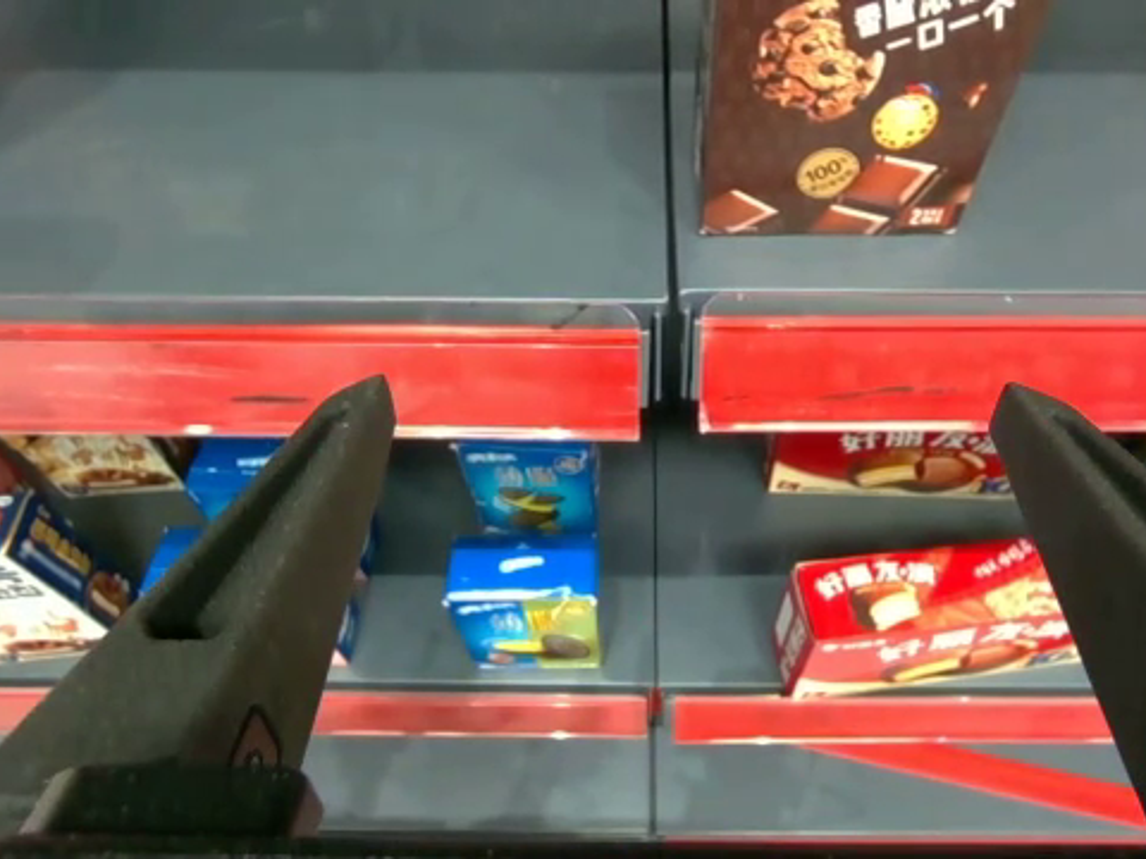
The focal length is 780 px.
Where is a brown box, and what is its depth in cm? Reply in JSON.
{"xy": [855, 87], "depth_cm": 22.5}
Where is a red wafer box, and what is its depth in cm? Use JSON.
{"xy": [898, 619], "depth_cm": 50.9}
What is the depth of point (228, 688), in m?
0.07
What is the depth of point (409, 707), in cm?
59.2
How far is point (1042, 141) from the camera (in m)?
0.30
